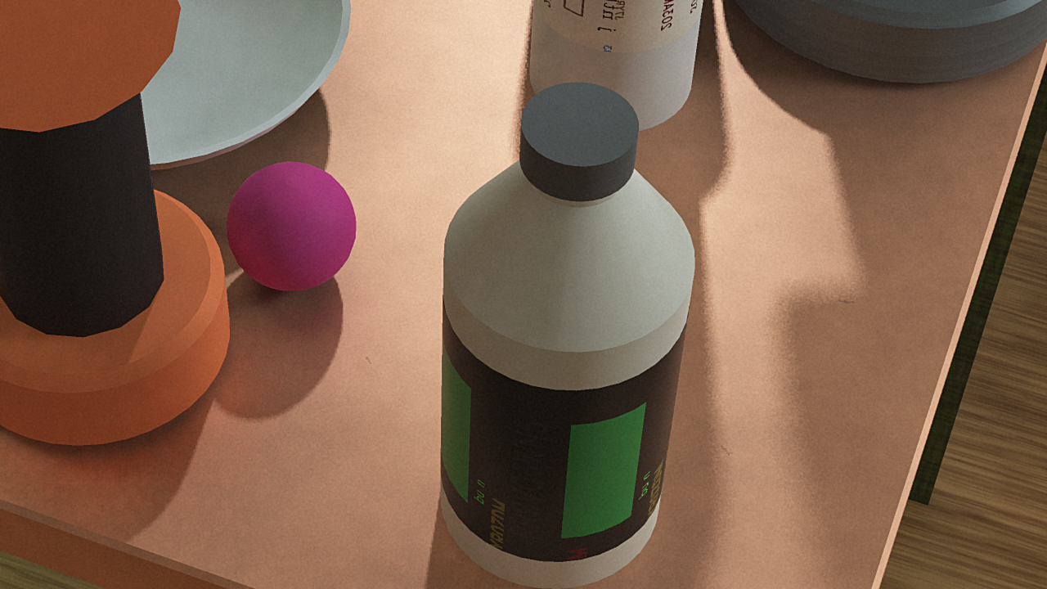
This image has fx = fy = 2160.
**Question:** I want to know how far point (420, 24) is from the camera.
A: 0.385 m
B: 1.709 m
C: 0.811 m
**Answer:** C

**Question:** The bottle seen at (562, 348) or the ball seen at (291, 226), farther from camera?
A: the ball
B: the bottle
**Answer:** A

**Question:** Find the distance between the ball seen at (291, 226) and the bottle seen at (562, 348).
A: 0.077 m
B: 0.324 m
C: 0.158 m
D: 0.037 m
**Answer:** C

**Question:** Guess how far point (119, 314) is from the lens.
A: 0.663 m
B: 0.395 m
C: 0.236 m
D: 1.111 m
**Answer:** A

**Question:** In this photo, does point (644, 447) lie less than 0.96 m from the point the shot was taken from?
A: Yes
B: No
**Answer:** A

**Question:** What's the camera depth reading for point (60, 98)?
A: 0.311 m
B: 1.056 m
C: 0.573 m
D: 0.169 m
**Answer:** C

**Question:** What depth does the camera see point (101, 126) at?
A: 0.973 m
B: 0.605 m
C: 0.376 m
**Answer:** B

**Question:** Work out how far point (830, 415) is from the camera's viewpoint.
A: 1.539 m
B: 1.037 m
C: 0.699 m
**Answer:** C

